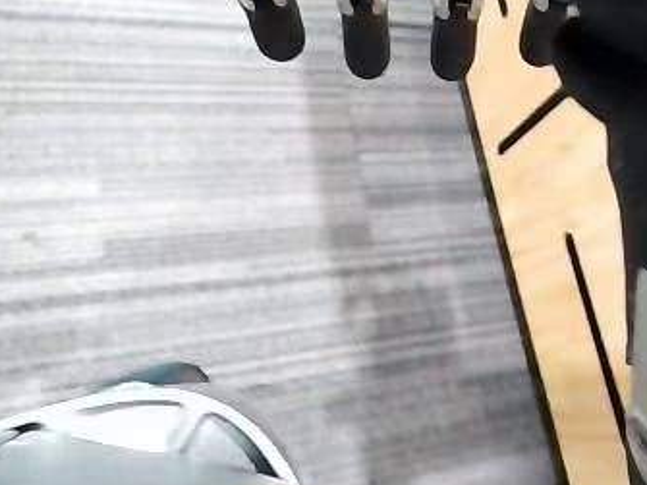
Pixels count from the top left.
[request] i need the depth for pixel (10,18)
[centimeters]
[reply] 65.5 cm
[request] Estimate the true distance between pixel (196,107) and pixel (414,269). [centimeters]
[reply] 29.6 cm
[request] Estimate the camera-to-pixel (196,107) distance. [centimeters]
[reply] 66.1 cm
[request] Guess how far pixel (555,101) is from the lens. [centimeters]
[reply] 53.0 cm
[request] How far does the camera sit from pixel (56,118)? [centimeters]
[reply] 63.3 cm
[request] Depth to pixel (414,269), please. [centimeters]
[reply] 64.9 cm
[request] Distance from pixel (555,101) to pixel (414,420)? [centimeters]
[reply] 35.1 cm
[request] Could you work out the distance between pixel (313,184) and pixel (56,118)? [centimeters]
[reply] 25.8 cm
